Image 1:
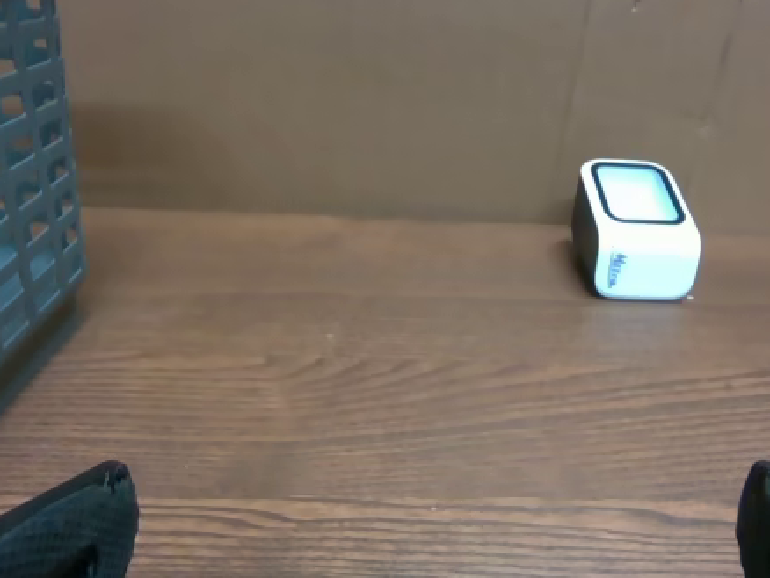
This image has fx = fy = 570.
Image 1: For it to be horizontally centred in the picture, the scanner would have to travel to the left.
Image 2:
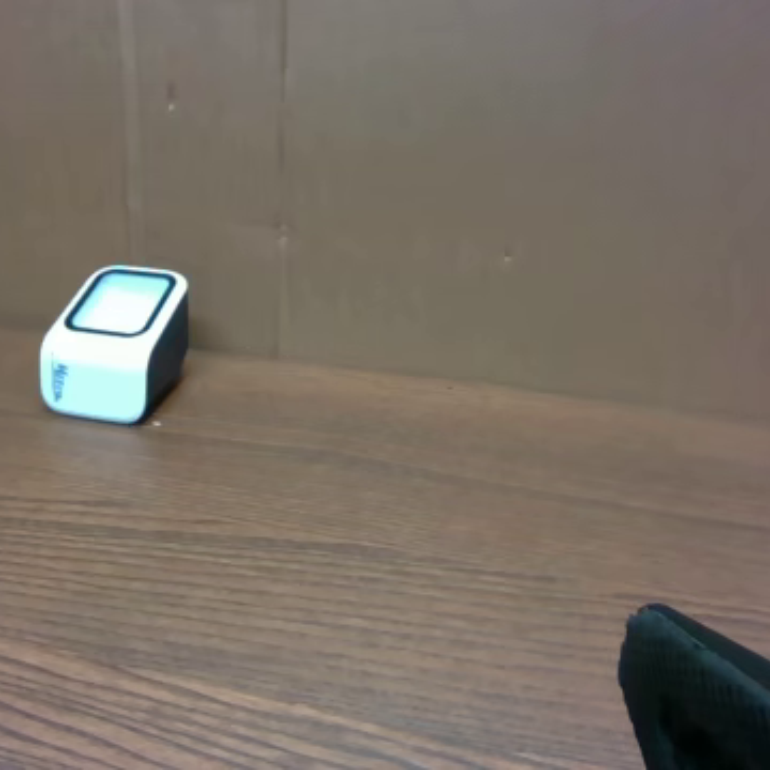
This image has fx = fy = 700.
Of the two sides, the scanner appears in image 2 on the left.
